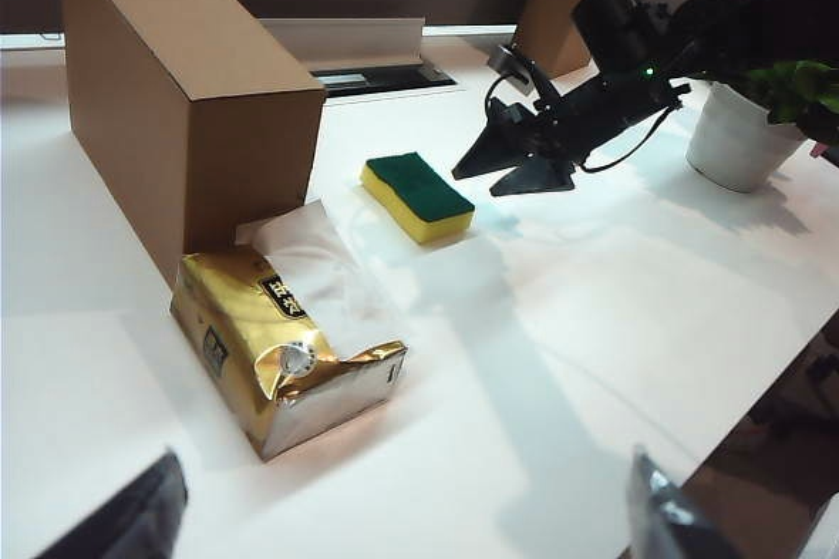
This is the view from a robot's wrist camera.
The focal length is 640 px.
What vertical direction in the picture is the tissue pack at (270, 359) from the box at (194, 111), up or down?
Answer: Down
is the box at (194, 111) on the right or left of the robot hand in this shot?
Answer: Left
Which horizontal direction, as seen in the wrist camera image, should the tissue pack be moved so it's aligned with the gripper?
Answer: Right
